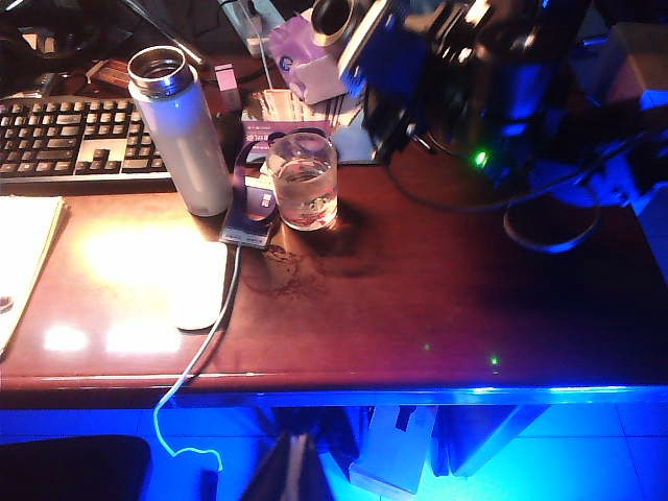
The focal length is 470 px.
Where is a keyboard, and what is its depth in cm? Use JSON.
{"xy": [58, 140], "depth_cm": 63.8}
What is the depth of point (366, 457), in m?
1.093
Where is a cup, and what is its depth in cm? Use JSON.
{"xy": [303, 157], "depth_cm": 52.8}
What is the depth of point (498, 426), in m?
0.829
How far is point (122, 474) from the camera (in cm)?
68.8
